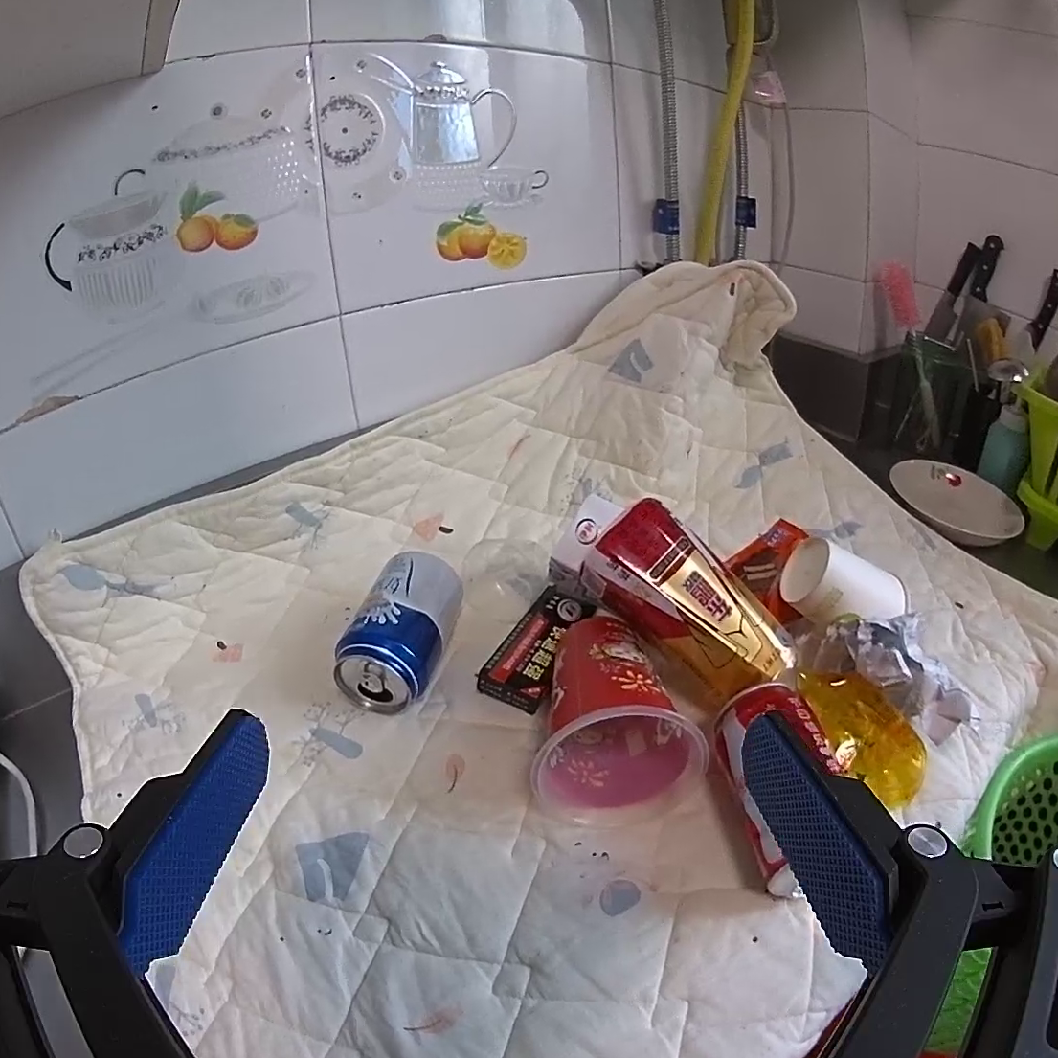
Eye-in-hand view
- If the camera panned left, would the yellow bottle seen at (866, 715)'s distance from the centre of the view grow?
- Yes.
- Where, left or right, would the yellow bottle seen at (866, 715) be in a top-bottom flipped copy of the picture?
- Right.
